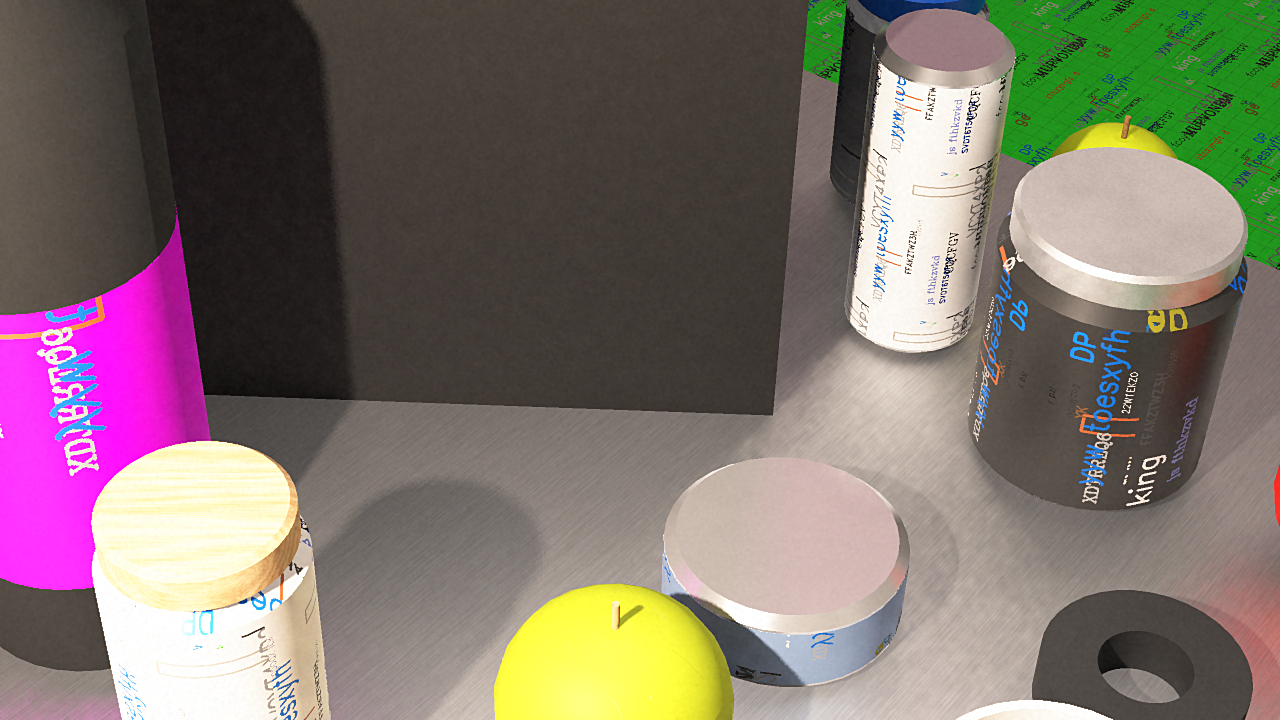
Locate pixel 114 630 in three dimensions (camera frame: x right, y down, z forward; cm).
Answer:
(-14.7, 7.5, 57.8)

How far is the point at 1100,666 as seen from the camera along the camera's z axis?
70.8 cm

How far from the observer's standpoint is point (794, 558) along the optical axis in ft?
2.306

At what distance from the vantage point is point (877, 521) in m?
0.718

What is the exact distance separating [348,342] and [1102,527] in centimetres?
29.3

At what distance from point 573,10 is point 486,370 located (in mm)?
164

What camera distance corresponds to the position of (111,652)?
0.590 m

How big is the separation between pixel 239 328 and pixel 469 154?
12.3cm

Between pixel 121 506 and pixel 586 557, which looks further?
pixel 586 557

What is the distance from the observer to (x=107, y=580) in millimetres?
576

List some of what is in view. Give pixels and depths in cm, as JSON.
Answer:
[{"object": "can", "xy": [788, 568], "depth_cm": 69.9}]

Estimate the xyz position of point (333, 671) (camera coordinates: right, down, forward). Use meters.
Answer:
(-0.104, 0.106, 0.705)

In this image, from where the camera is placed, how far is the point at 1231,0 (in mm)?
2439

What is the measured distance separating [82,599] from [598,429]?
214 mm

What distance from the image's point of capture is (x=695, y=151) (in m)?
0.733

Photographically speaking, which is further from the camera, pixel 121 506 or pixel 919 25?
pixel 919 25

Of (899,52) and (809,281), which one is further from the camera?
(809,281)

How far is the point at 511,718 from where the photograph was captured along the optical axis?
0.631 meters
